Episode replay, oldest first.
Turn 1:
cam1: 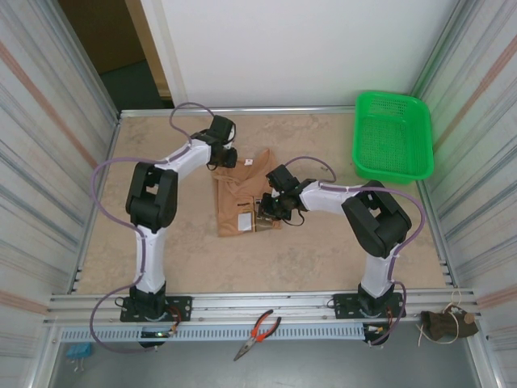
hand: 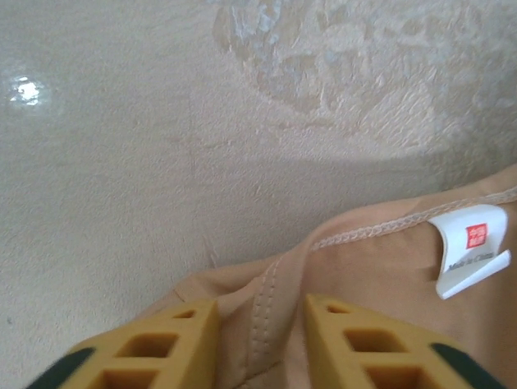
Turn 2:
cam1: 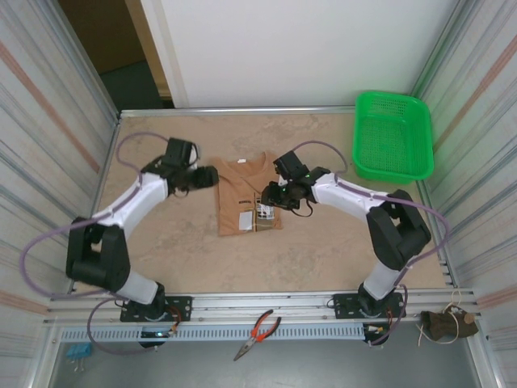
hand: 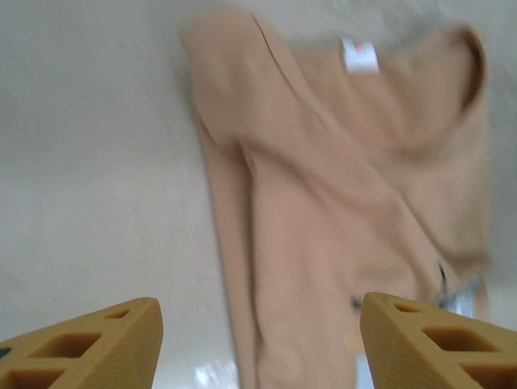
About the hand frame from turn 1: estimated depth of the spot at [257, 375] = 8.8 centimetres
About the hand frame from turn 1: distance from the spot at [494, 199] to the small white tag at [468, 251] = 2.6 centimetres
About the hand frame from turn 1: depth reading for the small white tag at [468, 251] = 10.6 centimetres
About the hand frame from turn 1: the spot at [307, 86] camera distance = 13.8 centimetres
